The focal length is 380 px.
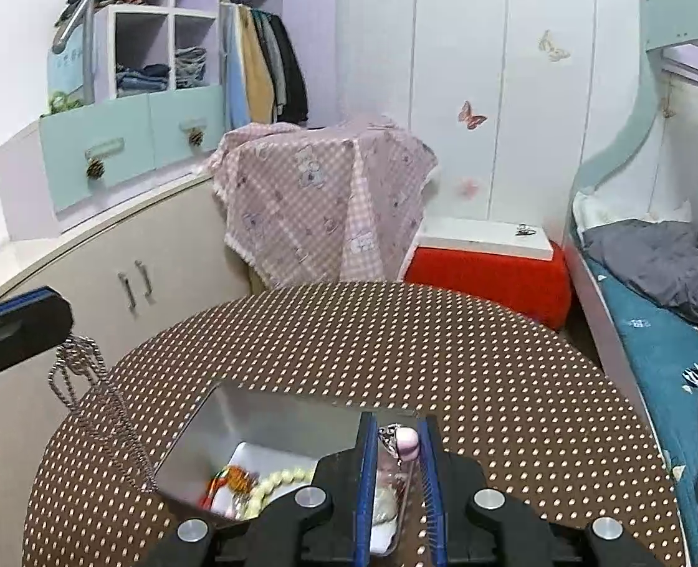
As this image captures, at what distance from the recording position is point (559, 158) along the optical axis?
1.452 meters

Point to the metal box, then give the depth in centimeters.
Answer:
[273,422], 25.4 centimeters

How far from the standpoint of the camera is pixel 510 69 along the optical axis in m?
1.356

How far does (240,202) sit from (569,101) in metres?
1.376

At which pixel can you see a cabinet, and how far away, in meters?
(105, 279), 0.785 meters

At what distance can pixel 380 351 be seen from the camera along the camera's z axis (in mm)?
378

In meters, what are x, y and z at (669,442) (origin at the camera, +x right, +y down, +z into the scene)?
(0.612, 0.289, 0.501)

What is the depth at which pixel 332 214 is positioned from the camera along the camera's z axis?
1.121m

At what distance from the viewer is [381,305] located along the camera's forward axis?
1.492ft

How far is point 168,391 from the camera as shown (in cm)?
34.1

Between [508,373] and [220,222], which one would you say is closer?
[508,373]

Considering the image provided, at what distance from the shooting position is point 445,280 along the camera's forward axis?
150.4 cm

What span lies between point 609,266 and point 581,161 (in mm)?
587

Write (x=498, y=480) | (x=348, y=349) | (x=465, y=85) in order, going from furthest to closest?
(x=465, y=85), (x=348, y=349), (x=498, y=480)

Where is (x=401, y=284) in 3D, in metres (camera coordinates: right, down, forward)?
(0.068, 0.001, 0.496)

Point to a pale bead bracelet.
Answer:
(278, 480)

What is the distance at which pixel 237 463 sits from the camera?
0.856ft

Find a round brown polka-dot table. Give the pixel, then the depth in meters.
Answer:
(491, 372), 0.337 meters

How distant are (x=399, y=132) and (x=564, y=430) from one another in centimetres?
131.6

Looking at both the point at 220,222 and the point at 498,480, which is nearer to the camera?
the point at 498,480

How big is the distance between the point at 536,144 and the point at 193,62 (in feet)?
4.596
